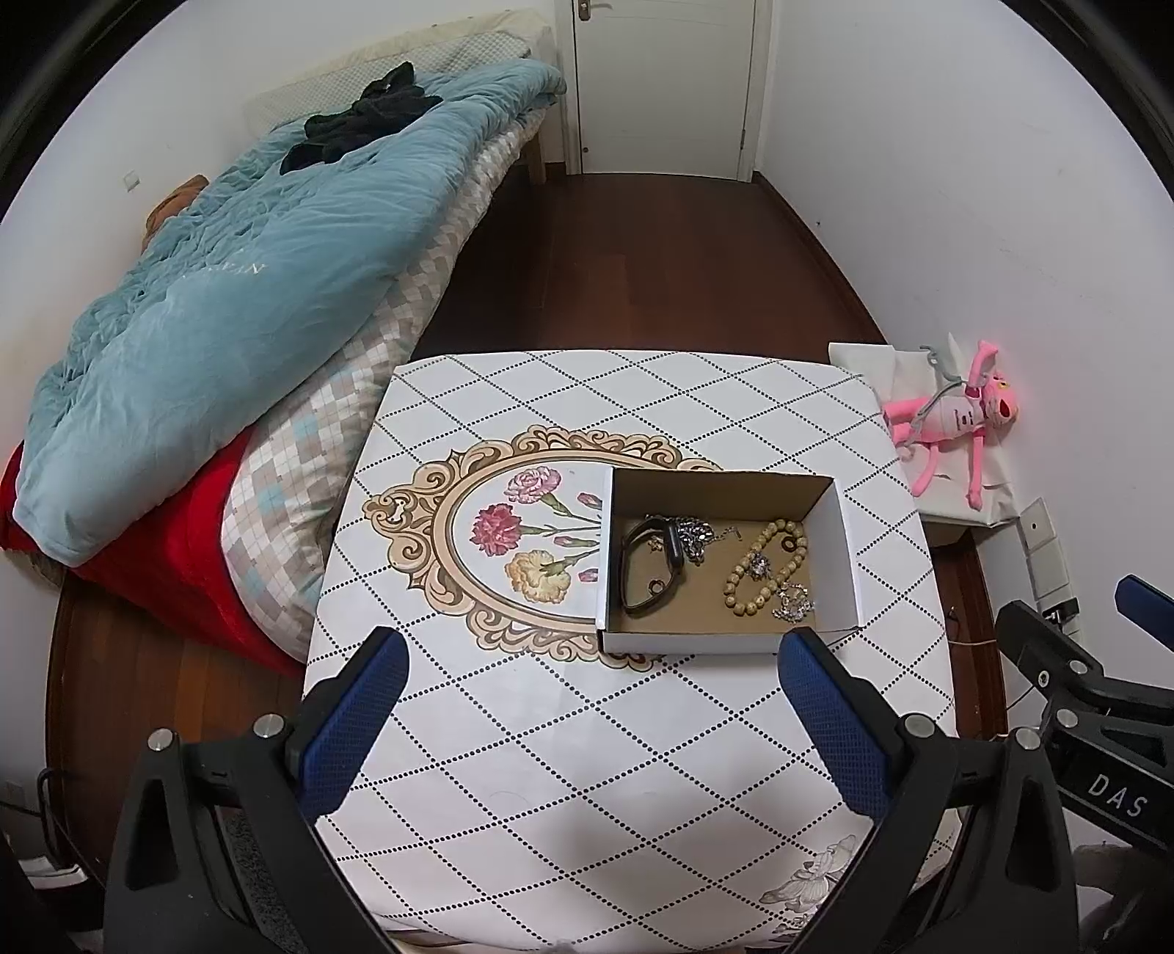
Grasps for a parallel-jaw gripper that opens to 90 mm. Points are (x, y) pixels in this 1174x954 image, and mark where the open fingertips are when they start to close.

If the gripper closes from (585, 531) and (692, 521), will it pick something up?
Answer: Yes

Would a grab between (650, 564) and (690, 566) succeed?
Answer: Yes

